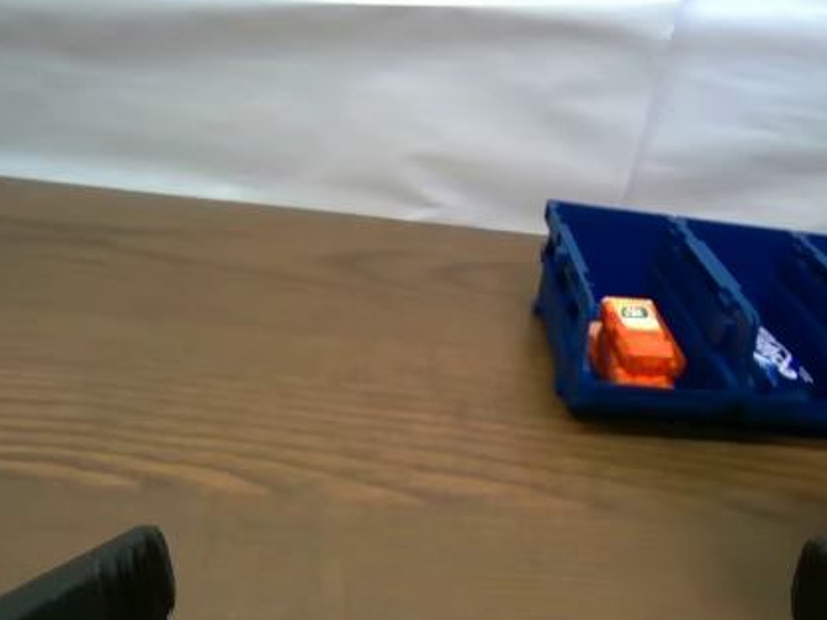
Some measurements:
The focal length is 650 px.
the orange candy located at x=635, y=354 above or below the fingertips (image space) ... above
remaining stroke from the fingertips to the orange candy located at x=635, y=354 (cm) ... 27
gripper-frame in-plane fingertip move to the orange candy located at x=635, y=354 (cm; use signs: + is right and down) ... 8, 11
